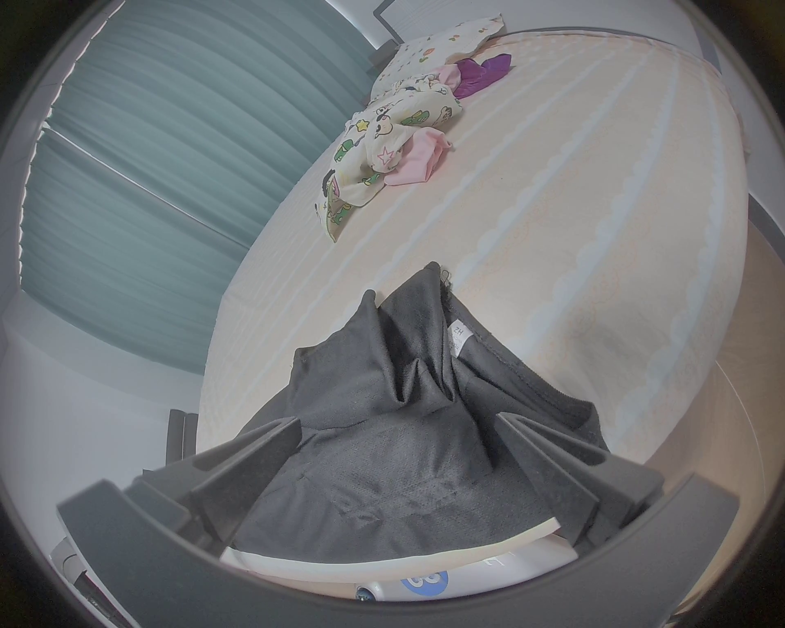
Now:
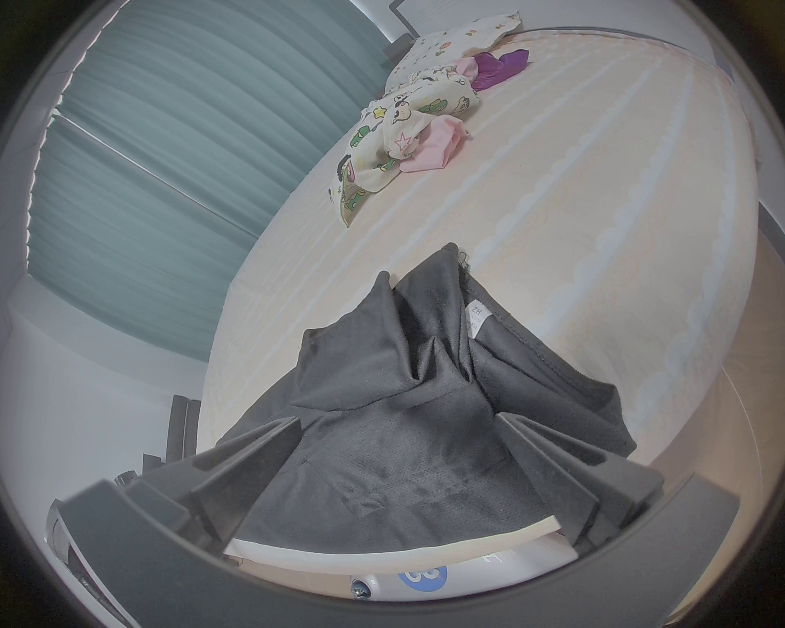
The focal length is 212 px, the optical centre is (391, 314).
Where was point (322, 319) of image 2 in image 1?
[313, 336]
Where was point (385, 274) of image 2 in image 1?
[371, 293]
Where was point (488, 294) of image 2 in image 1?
[470, 313]
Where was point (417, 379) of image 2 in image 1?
[402, 401]
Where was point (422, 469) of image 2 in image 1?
[413, 484]
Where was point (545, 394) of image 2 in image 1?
[524, 413]
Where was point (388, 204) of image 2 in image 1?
[373, 219]
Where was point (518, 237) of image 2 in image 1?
[499, 254]
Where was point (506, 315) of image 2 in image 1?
[487, 335]
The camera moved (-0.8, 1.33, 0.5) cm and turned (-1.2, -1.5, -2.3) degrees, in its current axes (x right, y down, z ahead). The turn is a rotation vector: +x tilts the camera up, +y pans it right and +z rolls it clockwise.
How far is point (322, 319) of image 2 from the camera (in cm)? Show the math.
In image 1: (313, 336)
Lens distortion: small
Without the rotation = (313, 336) rotated by (1.2, 1.5, 2.3) degrees = (319, 328)
Disparity in y = 328 − 319 = 9 px, too small to triangulate
Depth by eye ≈ 26.9 cm
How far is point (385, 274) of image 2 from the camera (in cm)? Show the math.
In image 1: (371, 293)
Lens distortion: small
Without the rotation = (371, 293) rotated by (1.2, 1.5, 2.3) degrees = (377, 288)
Disparity in y = 288 − 274 = 14 px
Pixels from centre = 288 − 314 = -26 px
Depth = (focal length × move down − pixels from centre × move ahead) / disparity = (212 × 1.33 − (-26) × 0.5) / 14 = (281.96 − (-13)) / 14 = 294.96 / 14 = 21.1 cm
